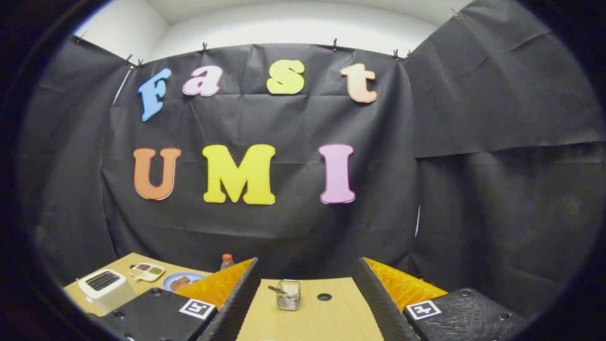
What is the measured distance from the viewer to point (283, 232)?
88.0 centimetres

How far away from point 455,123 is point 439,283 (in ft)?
2.618

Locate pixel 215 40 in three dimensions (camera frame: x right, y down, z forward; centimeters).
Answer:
(-59.4, -98.3, 93.7)

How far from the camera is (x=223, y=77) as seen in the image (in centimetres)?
92.2

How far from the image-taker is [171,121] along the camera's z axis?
882 millimetres

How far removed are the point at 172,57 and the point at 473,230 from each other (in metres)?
1.911

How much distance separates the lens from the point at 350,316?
0.457 meters

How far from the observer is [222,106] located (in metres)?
0.907

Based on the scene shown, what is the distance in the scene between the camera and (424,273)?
68.9cm

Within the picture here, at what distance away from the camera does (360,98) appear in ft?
3.091

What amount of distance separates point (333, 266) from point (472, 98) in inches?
42.67

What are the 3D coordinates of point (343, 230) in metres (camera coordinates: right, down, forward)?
(0.192, 0.332, 0.904)

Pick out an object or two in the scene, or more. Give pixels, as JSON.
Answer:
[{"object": "toaster", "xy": [103, 287]}, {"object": "desk", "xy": [338, 326]}]

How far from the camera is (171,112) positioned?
2.897 feet

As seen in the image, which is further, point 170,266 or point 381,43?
point 381,43

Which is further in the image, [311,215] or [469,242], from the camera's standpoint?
[311,215]

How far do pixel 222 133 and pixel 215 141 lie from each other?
0.056 m

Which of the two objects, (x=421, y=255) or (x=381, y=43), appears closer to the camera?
(x=421, y=255)
